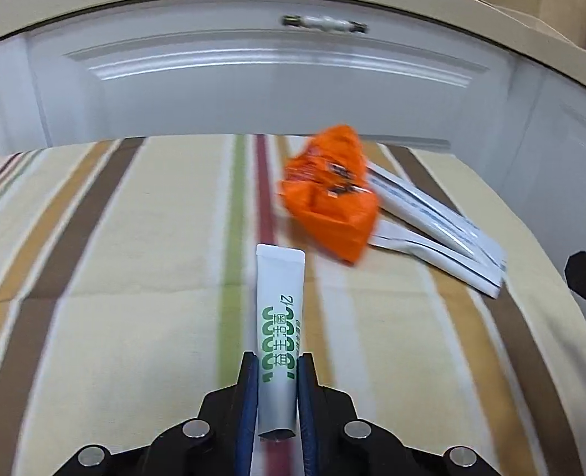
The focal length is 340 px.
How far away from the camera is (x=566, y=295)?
0.209 metres

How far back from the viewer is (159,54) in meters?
0.377

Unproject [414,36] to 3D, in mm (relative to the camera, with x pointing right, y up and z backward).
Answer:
(189, 319, -443)

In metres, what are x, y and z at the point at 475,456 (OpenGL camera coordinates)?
(0.043, -0.048, -0.058)

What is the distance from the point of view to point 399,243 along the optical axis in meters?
0.218

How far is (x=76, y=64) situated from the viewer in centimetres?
34.2

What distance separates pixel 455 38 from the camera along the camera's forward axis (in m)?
0.455

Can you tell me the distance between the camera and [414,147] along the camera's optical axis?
0.597 metres

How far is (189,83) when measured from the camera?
0.415 meters

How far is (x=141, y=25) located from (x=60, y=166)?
207mm

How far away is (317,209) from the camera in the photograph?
203 mm

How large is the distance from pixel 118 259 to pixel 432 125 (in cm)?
56.9

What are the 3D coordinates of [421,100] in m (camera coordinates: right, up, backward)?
(0.221, 0.242, -0.529)

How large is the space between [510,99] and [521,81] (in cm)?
5.0

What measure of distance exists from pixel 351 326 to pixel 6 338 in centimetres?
19.9

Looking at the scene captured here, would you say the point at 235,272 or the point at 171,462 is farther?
the point at 235,272

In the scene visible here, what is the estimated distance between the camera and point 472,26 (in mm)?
428

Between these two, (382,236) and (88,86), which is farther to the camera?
(88,86)

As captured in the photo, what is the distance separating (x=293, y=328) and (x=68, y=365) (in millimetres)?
117

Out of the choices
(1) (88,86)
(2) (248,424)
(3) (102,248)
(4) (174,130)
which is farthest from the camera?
(4) (174,130)

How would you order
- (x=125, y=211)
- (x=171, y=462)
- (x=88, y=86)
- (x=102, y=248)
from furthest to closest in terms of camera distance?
1. (x=88, y=86)
2. (x=125, y=211)
3. (x=102, y=248)
4. (x=171, y=462)

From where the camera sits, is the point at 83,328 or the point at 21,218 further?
the point at 21,218

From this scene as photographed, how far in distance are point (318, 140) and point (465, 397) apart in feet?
0.605
